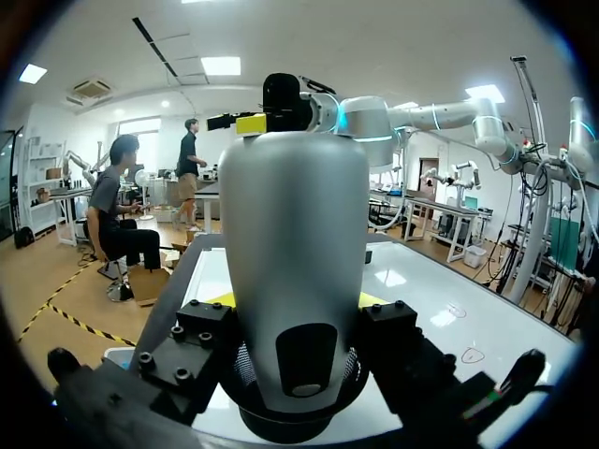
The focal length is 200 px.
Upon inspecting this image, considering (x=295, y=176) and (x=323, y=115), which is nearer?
(x=295, y=176)

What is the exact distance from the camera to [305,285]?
70 mm

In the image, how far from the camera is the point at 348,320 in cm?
7.9

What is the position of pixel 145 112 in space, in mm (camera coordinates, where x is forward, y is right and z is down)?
(3312, -3891, -2690)

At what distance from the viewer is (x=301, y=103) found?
0.33 m

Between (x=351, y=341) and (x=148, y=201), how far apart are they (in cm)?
520.2

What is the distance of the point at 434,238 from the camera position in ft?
11.14

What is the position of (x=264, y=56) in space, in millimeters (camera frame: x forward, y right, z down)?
(2036, -487, -2262)

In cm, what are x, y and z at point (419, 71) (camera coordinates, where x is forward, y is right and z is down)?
(176.7, 166.0, -203.5)

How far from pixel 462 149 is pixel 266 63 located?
5.51 meters

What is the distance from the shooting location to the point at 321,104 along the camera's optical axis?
35.5 cm

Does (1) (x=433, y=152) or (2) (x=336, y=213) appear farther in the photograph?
(1) (x=433, y=152)

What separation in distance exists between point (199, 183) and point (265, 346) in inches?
158.87

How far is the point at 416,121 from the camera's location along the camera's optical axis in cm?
56.1

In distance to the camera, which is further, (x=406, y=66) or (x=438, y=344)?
(x=406, y=66)

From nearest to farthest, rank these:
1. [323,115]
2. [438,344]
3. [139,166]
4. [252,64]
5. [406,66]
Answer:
[438,344] → [323,115] → [406,66] → [252,64] → [139,166]

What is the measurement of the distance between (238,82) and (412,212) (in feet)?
13.03

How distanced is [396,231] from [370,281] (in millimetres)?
3925

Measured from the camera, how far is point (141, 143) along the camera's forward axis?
12.600ft

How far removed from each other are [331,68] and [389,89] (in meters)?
1.10

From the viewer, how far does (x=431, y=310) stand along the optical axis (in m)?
0.25

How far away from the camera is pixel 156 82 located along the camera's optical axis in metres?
2.19

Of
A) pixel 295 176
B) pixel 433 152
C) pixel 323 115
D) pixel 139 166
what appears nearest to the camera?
pixel 295 176
